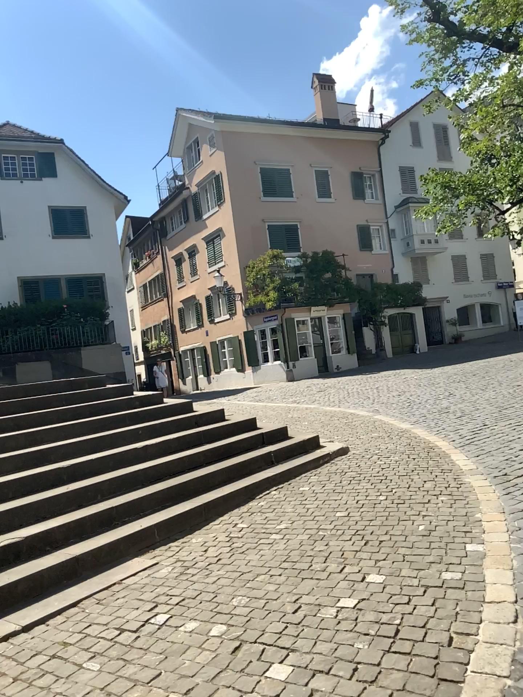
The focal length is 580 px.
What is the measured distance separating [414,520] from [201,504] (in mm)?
1796

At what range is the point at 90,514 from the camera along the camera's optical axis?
4.50 metres

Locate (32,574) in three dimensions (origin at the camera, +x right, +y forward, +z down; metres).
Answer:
(-1.46, 3.69, 1.45)

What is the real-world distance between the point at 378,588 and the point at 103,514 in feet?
7.76

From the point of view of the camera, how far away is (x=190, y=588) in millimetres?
3391

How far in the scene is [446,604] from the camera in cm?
285

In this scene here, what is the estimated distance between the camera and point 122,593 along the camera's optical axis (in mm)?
3453

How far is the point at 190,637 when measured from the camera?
282 cm

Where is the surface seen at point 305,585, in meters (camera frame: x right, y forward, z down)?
(0.24, 3.26, 1.34)

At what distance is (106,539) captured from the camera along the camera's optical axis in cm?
426

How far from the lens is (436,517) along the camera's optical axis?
4.14 meters

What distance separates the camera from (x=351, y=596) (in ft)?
10.0

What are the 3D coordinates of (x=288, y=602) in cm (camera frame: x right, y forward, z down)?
(14, 307, 135)

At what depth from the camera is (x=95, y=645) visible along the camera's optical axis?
287 centimetres
